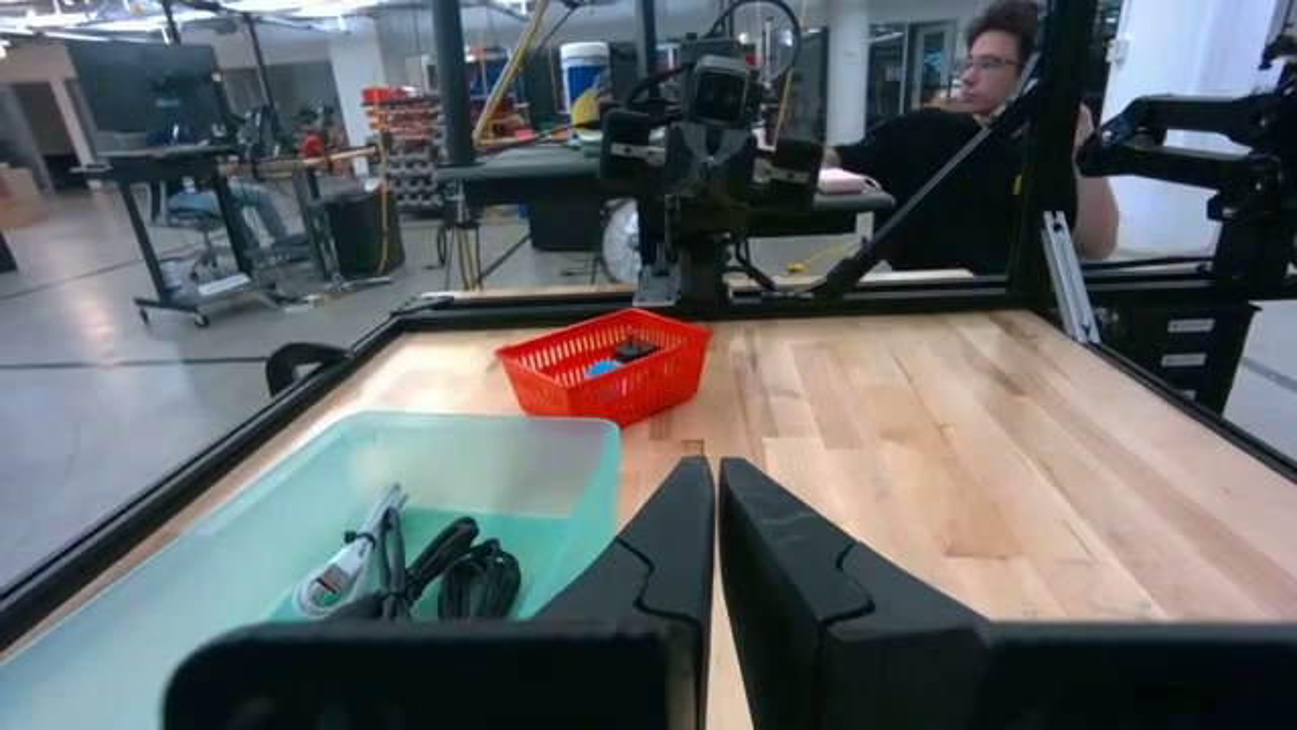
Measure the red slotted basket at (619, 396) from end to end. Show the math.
True span: about 15.6 cm
Opposite edges: (519, 400), (705, 342)
Span in pixels = sqrt((705 - 519)^2 + (400 - 342)^2) = 195 px
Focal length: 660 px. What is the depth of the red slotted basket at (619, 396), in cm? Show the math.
Distance = focal length * true span / span in pixels = 660 * 15.6 / 195 = 52.8 cm
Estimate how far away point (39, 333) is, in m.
2.955
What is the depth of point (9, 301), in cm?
345.2
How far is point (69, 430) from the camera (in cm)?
207.1
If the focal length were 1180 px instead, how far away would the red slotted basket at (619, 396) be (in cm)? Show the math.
Distance = focal length * true span / span in pixels = 1180 * 15.6 / 195 = 94.4 cm
